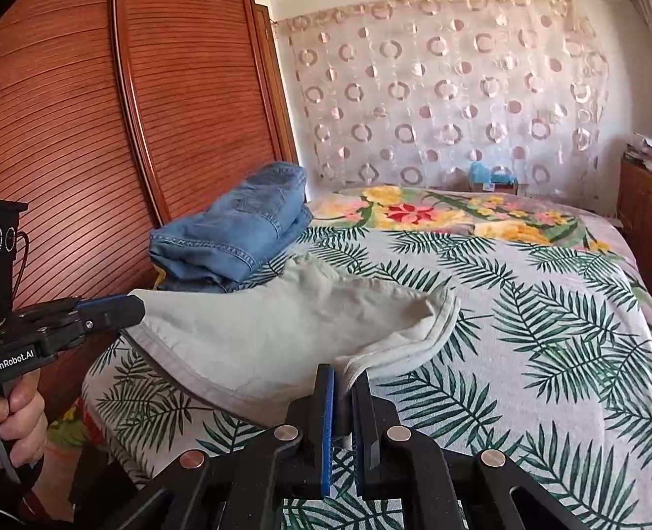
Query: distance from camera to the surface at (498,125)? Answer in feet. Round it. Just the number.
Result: 6
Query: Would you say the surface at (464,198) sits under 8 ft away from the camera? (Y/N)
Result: Y
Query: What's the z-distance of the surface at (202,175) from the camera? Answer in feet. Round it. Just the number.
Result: 4
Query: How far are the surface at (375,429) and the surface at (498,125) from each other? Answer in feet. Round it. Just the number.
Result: 8
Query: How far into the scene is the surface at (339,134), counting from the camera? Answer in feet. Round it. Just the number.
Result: 8
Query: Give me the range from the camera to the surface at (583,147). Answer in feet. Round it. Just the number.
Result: 5
